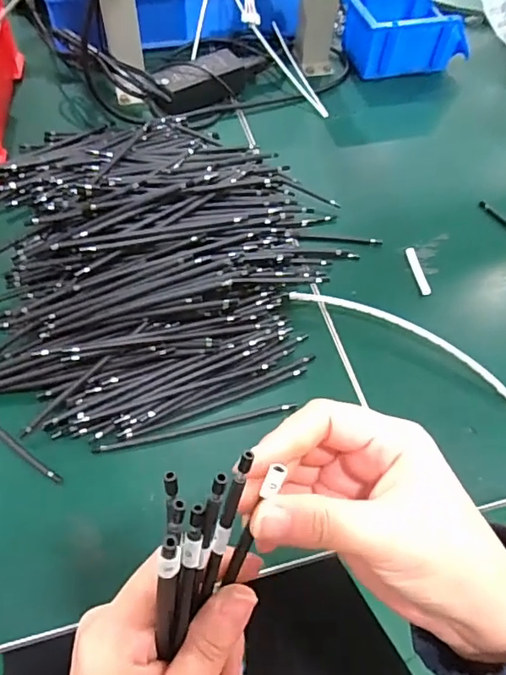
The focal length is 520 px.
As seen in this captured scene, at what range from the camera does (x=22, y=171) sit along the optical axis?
532 mm

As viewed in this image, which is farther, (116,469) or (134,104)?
(134,104)

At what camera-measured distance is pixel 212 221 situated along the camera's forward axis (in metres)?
0.430

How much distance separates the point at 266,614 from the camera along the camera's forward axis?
1.702 ft

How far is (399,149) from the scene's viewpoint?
626mm

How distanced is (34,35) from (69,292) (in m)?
0.530

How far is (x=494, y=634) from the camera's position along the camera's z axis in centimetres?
20.9

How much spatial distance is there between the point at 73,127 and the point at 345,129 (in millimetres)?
322

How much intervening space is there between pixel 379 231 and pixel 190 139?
0.223 m

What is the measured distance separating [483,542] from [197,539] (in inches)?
4.80

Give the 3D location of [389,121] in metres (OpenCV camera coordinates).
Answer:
(0.169, -0.267, 0.655)

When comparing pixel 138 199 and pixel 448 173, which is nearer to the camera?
pixel 138 199

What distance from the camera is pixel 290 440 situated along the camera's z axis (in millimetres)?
212

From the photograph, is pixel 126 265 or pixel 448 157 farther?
pixel 448 157

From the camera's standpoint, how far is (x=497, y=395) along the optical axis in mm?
438

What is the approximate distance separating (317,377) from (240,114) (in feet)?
1.209

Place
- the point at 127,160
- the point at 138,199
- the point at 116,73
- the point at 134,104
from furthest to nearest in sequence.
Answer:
the point at 134,104 → the point at 116,73 → the point at 127,160 → the point at 138,199

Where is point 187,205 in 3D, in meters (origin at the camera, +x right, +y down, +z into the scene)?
(-0.054, -0.108, 0.433)

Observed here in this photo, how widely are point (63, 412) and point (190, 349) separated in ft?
0.353

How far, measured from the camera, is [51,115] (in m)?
0.615

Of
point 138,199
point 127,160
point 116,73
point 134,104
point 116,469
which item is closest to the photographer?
point 116,469

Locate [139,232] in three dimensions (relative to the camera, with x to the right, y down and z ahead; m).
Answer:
(-0.091, -0.084, 0.422)

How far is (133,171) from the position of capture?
46.8 cm
